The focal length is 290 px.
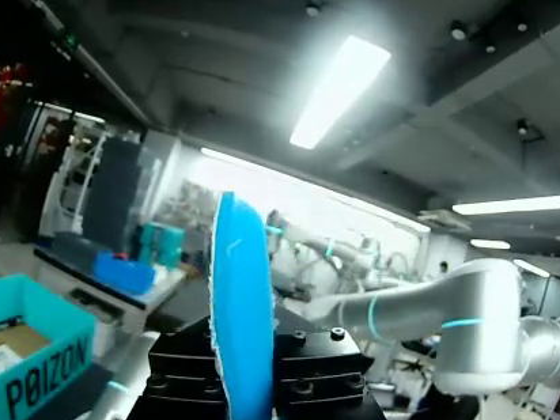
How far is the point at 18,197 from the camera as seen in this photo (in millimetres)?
2994

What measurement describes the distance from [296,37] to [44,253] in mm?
2978

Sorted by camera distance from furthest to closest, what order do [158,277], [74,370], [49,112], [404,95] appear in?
[49,112]
[404,95]
[158,277]
[74,370]

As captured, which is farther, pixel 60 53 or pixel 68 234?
pixel 60 53

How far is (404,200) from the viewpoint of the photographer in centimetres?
604.8

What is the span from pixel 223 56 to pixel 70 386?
4073 millimetres

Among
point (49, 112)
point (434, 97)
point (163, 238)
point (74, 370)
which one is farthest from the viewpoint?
point (49, 112)

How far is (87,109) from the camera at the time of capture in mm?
4222

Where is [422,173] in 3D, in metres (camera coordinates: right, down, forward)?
(2.693, -0.679, 4.935)

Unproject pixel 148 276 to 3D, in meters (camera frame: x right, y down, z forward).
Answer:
(-0.703, 0.365, 1.409)

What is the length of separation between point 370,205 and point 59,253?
5.958 m

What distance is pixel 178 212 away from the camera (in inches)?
233.90

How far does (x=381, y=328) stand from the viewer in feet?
1.418

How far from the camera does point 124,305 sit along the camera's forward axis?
121.1cm

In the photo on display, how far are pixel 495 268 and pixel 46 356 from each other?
29.39 inches

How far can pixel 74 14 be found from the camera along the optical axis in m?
2.037

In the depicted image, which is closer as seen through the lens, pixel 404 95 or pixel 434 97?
pixel 434 97

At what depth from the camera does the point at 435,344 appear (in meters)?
1.871

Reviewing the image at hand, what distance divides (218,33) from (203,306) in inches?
108.83

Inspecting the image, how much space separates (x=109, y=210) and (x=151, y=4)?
256.8 centimetres

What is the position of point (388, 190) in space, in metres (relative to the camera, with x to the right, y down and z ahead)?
(2.393, -0.412, 6.035)

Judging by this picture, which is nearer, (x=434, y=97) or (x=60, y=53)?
(x=434, y=97)

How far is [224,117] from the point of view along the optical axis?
5.890 m
